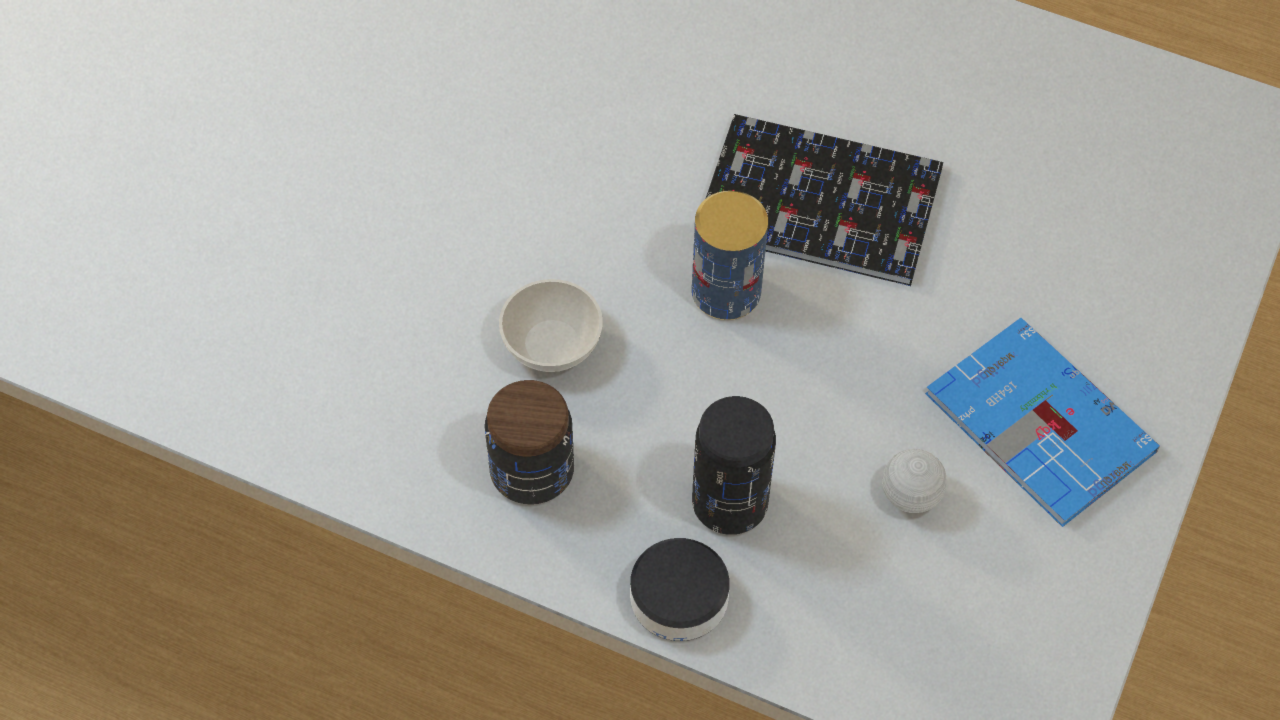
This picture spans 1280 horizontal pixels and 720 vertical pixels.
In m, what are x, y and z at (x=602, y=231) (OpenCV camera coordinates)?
(-0.036, -0.124, 2.002)

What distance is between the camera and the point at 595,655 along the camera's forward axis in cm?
249.2

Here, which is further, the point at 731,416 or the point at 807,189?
the point at 807,189

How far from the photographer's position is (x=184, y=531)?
2576 mm

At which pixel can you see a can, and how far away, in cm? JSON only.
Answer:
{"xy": [679, 589], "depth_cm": 176.2}

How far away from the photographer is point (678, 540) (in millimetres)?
1787

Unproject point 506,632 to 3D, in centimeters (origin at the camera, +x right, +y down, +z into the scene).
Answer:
(-16.1, 33.0, 250.7)

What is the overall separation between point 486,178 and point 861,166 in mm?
368

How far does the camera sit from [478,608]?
252.3 cm

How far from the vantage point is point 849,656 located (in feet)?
5.803

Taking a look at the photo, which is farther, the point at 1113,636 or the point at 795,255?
the point at 795,255

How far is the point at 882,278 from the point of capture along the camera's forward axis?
197.4cm

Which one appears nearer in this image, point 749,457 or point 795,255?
point 749,457

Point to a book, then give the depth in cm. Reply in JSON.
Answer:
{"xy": [1042, 421], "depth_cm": 187.8}

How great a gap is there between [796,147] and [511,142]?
28.2 cm

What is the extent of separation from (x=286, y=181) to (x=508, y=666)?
0.731 meters

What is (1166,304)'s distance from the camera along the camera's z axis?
6.434 ft

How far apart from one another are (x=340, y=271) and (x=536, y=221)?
0.638 feet

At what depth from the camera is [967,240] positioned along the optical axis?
1.999m
